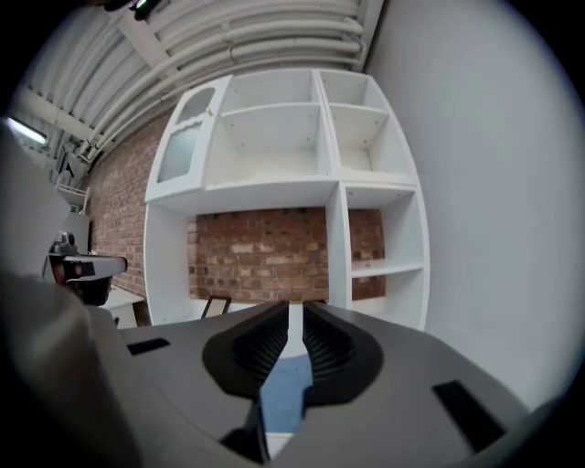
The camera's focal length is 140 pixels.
> For the log: distance between pixel (307,258) and pixel (277,206)? Answer in mm.
274
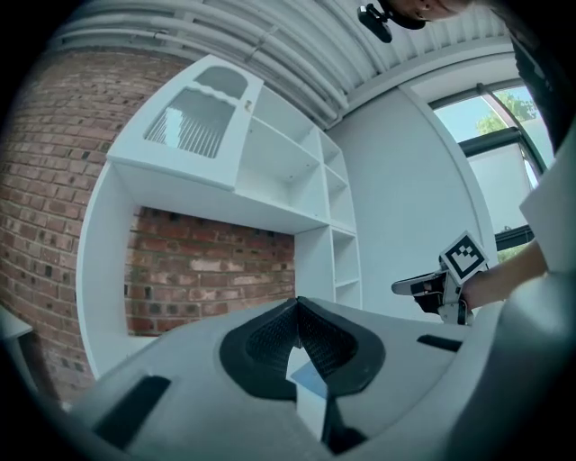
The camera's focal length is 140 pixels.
> For the log: distance between pixel (379,185) and pixel (376,236)? Answer in mm.
395
